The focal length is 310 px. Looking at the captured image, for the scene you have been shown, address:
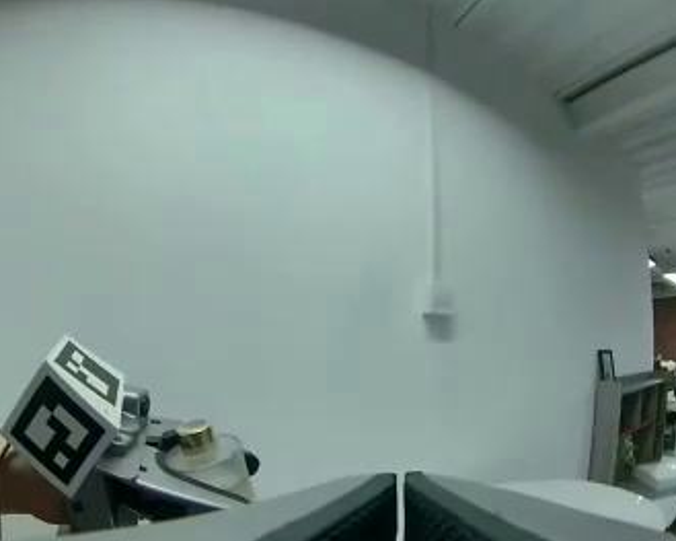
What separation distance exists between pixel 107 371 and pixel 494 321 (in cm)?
101.2

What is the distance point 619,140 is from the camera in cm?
158.6

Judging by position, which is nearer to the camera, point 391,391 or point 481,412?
point 391,391

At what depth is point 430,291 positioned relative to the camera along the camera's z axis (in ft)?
2.724

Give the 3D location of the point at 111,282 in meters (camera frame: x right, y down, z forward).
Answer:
(-0.491, 0.012, 0.624)

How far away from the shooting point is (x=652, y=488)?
0.855 metres

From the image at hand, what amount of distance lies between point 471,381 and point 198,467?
0.874 meters

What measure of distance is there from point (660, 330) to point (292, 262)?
232.71 inches

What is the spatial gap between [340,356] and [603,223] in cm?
163.4

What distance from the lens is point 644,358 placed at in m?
1.368

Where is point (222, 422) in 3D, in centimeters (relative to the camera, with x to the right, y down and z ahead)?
(-26.7, 32.8, 63.6)

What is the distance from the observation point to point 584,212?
128.5cm

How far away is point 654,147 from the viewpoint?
149.3cm

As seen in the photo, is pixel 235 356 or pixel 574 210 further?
pixel 574 210

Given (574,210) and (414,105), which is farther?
(574,210)

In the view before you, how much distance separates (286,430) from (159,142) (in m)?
0.747

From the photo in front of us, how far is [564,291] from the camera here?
43.75 inches

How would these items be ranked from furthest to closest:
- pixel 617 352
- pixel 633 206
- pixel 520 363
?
pixel 633 206 → pixel 617 352 → pixel 520 363

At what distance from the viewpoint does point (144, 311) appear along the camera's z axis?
2.085ft

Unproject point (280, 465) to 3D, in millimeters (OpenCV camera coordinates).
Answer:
(-151, 453, 651)

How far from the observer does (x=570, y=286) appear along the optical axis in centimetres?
113.3

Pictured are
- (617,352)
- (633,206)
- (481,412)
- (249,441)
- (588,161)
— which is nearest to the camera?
(249,441)

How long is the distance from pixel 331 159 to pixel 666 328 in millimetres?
5821
